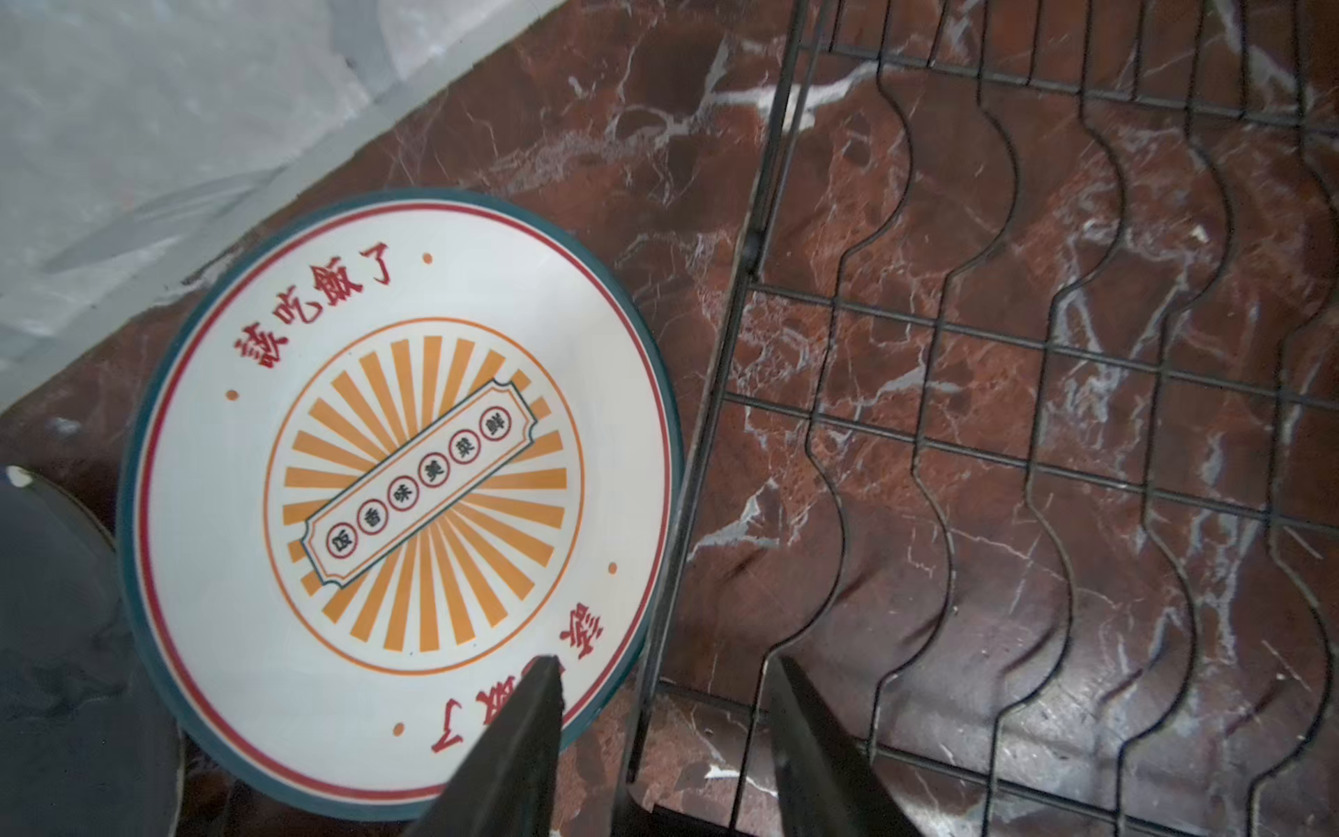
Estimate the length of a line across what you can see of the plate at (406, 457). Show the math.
Real size ≈ 19.8 cm
Opposite edges: (134, 435), (658, 571)
Size in pixels = √((658 − 134)² + (571 − 435)²) = 541 px
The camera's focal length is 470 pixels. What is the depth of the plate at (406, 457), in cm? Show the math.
Depth = focal length × real size ÷ size in pixels = 470 × 19.8 ÷ 541 = 17.2 cm
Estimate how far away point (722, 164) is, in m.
0.197
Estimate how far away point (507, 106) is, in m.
0.208
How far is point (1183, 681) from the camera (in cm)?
16.2
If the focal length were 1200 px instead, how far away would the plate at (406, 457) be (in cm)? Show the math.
Depth = focal length × real size ÷ size in pixels = 1200 × 19.8 ÷ 541 = 43.9 cm
